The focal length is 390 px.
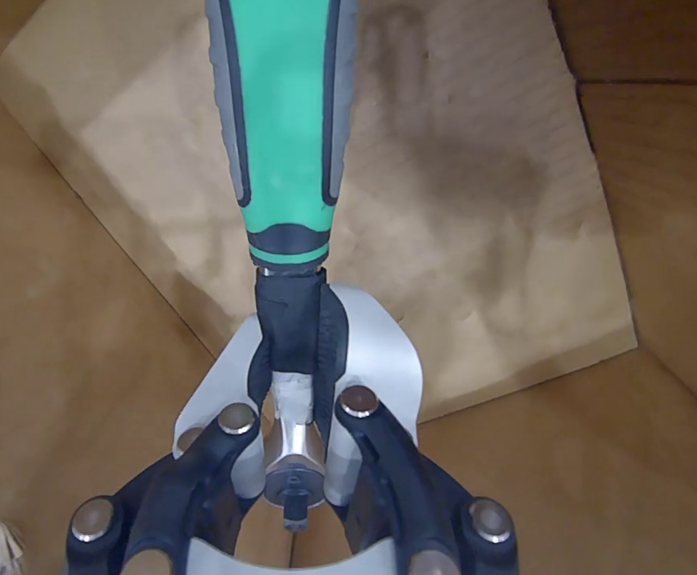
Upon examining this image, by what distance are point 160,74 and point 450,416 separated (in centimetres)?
24.3

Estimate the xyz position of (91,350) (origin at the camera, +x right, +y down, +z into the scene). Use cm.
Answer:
(-10.8, 2.8, 14.9)

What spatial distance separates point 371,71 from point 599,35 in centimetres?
8.1

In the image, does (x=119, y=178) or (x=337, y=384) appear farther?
(x=119, y=178)

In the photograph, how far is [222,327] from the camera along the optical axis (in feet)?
0.720

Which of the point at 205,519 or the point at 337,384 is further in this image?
the point at 337,384

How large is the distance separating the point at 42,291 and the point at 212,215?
0.081m

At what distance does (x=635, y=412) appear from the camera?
0.196 m

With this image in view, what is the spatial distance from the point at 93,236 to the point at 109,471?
0.112 metres

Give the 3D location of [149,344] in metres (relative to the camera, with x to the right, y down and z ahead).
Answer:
(-0.098, 0.030, 0.177)

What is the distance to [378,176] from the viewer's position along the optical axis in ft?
0.599

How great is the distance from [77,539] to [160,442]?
11.1cm

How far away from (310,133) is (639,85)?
11.9 centimetres

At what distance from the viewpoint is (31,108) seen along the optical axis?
0.164 m

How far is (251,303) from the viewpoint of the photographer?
0.696 ft

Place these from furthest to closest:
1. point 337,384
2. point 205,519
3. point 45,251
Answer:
1. point 45,251
2. point 337,384
3. point 205,519

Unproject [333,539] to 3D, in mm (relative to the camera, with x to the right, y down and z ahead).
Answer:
(-10, 144, 214)

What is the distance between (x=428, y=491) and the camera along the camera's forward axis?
0.230 feet

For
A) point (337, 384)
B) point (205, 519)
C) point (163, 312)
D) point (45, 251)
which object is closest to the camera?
point (205, 519)

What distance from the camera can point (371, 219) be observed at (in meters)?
0.192

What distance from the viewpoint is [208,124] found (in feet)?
0.560

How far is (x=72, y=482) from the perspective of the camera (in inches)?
4.75

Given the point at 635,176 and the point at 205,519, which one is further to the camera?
the point at 635,176
